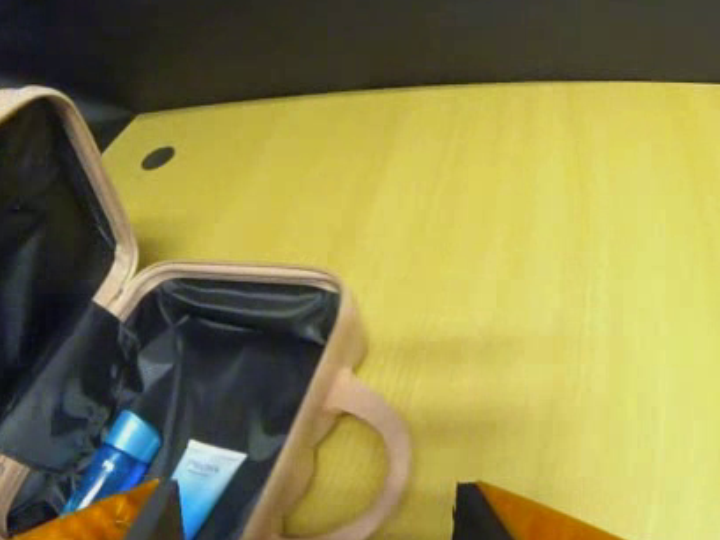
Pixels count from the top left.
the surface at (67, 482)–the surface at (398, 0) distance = 23.9 in
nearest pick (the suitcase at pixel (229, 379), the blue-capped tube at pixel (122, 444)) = the blue-capped tube
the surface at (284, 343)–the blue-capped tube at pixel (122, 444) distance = 6.7 in
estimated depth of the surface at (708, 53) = 19.5 in
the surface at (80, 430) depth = 16.6 in
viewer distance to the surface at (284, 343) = 18.9 in
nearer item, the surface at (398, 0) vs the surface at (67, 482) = the surface at (67, 482)
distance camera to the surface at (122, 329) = 19.1 in
